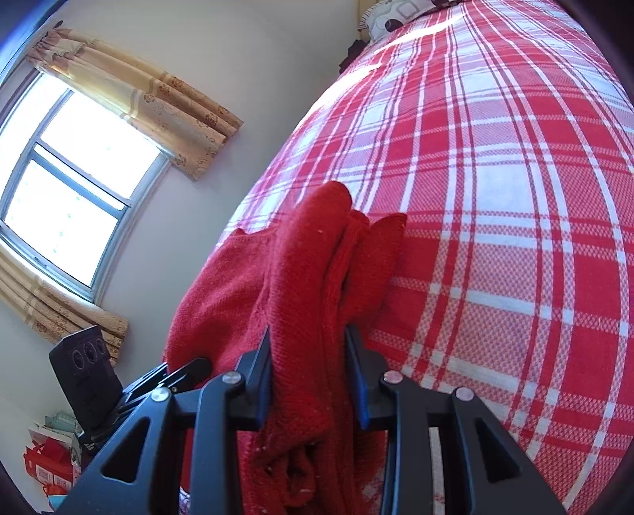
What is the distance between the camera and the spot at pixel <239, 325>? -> About 0.165 m.
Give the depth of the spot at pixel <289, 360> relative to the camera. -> About 0.092 m.
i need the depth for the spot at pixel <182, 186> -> About 1.106 m.
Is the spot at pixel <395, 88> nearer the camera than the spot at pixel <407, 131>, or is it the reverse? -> The spot at pixel <407, 131>.
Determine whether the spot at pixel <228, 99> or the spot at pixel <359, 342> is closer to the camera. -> The spot at pixel <359, 342>.
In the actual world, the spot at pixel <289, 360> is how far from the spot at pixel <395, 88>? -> About 0.402 m.
